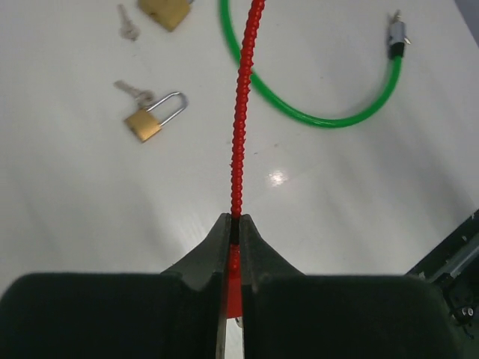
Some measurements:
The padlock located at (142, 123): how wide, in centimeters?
~2.6 cm
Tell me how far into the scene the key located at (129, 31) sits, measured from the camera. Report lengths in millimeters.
~328 mm
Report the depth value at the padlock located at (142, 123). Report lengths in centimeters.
~30.6 cm
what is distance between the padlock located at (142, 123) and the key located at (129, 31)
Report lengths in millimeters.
~114 mm
